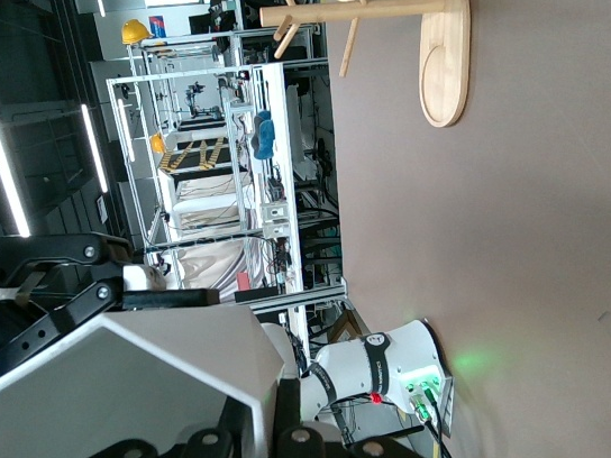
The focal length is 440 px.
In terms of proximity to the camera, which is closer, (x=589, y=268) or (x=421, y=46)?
(x=589, y=268)

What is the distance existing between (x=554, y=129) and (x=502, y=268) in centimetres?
22.9

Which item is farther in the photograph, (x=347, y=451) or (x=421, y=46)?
(x=421, y=46)

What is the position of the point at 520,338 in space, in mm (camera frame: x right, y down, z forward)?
(320, 163, 647)

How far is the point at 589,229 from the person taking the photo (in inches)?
19.36

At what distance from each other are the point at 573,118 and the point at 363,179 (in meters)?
0.798

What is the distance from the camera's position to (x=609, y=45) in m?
0.439

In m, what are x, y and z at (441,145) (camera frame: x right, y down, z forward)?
(0.246, -0.151, 0.797)

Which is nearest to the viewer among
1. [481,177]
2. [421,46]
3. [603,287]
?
[603,287]

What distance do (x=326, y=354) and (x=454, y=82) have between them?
2.049 feet

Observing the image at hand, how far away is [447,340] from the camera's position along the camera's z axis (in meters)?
0.884

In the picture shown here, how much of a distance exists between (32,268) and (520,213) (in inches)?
22.85

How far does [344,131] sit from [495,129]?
2.633ft

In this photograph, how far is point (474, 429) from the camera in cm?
82.5

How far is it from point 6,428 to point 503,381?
73.4cm

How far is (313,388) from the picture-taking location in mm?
935

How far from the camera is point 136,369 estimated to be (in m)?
0.158

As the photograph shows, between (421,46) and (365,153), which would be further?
(365,153)

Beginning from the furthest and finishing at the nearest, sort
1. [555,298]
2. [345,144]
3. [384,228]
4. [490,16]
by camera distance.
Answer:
[345,144] → [384,228] → [490,16] → [555,298]

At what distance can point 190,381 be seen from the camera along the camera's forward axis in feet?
0.560

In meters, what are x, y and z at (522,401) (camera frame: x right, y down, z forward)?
(0.334, 0.265, 0.663)

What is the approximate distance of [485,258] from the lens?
70.8 centimetres

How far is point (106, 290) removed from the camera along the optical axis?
0.250 m
